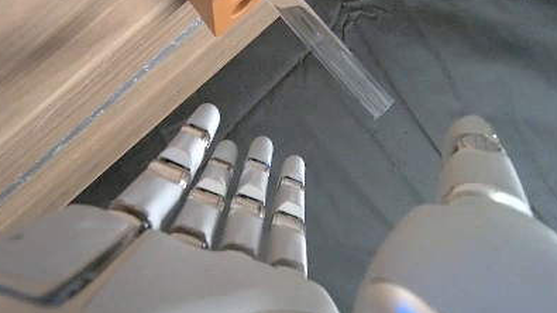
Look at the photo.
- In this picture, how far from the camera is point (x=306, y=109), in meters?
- Roughly 0.616 m.
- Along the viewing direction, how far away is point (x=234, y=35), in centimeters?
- Roughly 46.6 cm.
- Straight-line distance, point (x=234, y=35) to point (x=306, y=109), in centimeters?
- Roughly 20.6 cm.
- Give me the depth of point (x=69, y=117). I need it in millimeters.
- Roughly 276 mm.
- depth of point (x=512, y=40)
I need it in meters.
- Roughly 0.667 m.
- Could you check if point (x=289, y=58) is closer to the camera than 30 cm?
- No.
